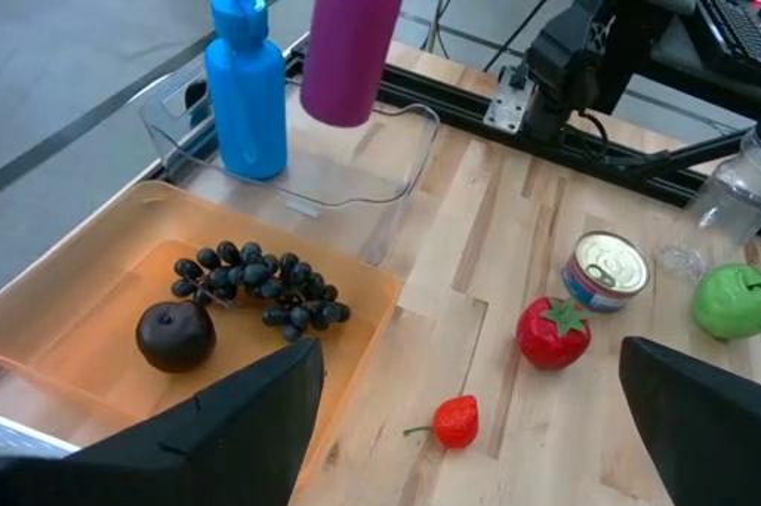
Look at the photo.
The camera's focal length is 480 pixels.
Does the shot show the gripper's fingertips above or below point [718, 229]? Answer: Below
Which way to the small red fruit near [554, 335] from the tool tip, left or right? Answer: Right
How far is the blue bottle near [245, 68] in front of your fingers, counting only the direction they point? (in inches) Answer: 14.9 inches
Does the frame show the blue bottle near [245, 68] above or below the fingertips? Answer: Above
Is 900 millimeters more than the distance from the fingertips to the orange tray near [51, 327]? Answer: Yep
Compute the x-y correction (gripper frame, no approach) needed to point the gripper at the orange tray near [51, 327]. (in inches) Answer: Left by 12.6 inches, then down by 4.7 inches
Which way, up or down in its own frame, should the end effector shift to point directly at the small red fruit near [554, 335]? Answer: Down
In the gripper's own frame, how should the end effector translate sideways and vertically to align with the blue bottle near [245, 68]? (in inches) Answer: Left by 7.2 inches, then up by 3.2 inches
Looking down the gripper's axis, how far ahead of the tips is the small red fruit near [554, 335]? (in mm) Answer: 279 millimeters
